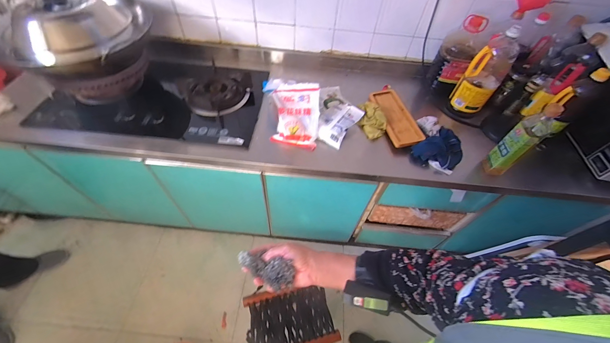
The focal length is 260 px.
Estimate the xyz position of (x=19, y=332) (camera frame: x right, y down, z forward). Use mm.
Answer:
(-1294, 730, 1159)

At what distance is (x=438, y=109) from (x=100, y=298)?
179.4 centimetres

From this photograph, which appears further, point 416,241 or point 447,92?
point 416,241

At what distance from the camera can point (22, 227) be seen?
1.43 m

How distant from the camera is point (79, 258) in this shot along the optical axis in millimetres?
1370

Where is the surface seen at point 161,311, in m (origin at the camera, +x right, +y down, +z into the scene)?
(-0.671, 0.653, 1.196)

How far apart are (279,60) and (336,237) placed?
0.98 metres

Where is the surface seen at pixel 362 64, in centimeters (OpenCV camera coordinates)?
(26.2, -48.6, 116.2)

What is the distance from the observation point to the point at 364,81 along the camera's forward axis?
1.15 m

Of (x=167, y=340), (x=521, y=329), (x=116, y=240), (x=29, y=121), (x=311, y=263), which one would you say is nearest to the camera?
(x=521, y=329)

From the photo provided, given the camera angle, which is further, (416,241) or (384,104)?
(416,241)

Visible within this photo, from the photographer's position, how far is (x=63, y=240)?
4.643 feet

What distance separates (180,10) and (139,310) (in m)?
1.31

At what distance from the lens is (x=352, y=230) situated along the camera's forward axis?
1.32m

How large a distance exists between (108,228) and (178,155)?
978 millimetres

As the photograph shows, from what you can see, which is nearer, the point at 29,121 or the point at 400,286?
the point at 400,286

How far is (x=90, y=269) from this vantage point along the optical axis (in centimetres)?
133.0

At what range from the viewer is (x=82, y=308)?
1.23m

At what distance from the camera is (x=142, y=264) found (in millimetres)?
1327

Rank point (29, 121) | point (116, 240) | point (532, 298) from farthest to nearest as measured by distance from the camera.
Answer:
point (116, 240)
point (29, 121)
point (532, 298)

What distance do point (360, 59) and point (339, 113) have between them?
395mm

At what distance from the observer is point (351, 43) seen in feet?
3.47

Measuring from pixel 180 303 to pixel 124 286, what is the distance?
0.30 meters
